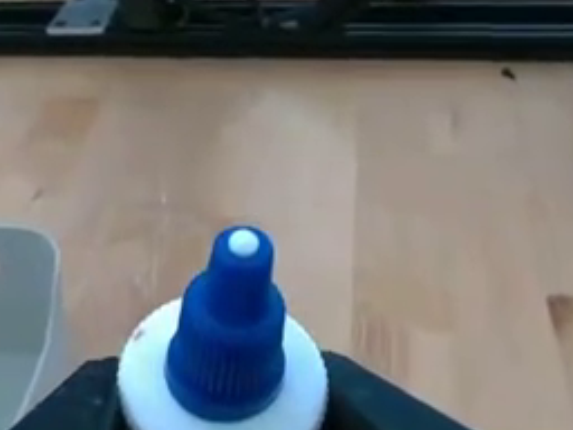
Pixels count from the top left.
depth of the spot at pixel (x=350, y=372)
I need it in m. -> 0.100
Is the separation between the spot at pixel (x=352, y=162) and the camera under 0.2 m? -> nope
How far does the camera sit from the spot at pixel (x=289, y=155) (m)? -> 0.489
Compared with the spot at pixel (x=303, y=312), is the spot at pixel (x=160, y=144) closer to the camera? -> nope
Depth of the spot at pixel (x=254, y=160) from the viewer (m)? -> 0.484
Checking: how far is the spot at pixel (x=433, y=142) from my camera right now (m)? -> 0.501
